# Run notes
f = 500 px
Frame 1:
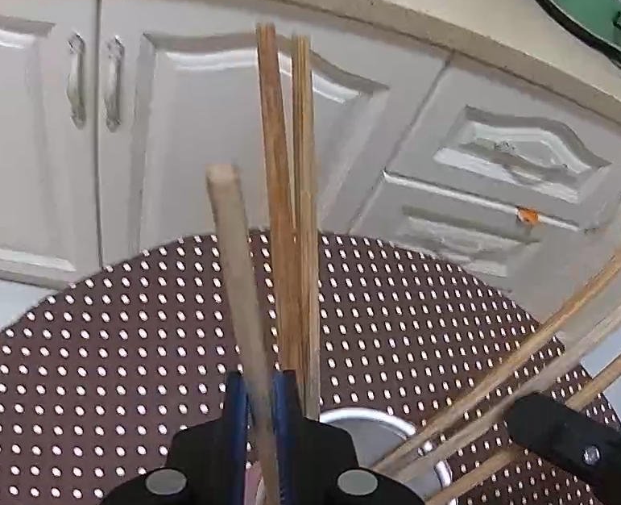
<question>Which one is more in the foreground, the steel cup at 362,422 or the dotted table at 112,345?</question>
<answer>steel cup</answer>
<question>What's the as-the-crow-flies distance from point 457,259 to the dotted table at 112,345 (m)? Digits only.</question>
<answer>0.714</answer>
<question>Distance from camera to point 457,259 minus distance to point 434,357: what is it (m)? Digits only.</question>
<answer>0.535</answer>
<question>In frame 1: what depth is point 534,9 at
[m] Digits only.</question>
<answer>0.650</answer>
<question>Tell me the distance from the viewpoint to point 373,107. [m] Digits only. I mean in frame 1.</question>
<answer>0.594</answer>
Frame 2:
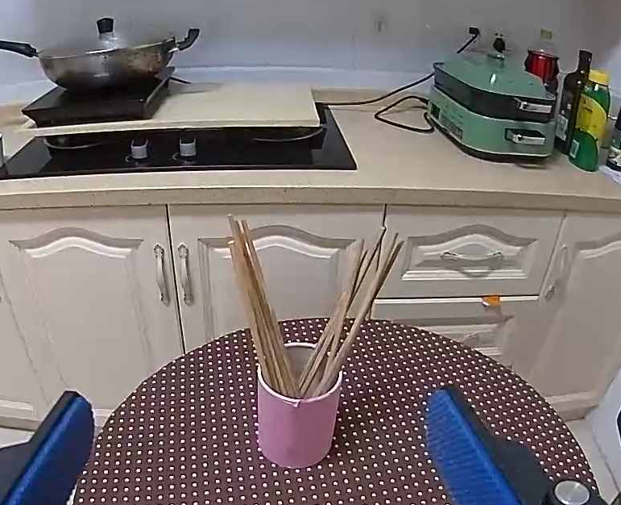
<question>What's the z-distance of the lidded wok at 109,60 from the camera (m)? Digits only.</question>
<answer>0.896</answer>
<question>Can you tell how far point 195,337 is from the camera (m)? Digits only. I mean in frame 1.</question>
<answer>0.288</answer>
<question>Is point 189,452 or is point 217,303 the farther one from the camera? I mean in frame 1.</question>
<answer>point 217,303</answer>
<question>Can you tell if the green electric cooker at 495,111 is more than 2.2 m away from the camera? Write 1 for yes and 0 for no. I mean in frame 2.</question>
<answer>0</answer>
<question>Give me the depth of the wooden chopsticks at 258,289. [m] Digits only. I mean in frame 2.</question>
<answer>0.466</answer>
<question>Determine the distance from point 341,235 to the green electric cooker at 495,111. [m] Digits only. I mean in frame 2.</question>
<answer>0.428</answer>
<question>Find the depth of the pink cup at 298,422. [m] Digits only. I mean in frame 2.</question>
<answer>0.435</answer>
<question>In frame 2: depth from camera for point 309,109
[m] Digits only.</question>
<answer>0.996</answer>
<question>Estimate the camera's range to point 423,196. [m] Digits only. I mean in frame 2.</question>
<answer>0.891</answer>
